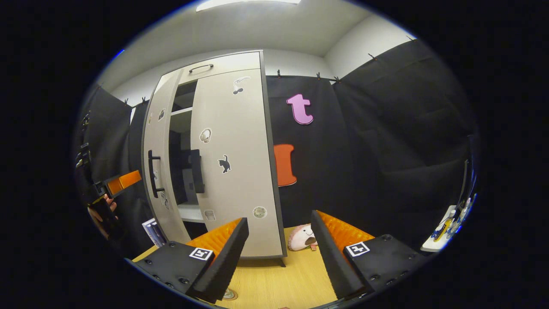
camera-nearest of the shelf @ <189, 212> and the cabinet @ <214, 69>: The cabinet
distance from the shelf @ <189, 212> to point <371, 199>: 45 inches
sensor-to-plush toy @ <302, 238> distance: 23 inches
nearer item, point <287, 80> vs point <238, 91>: Point <238, 91>
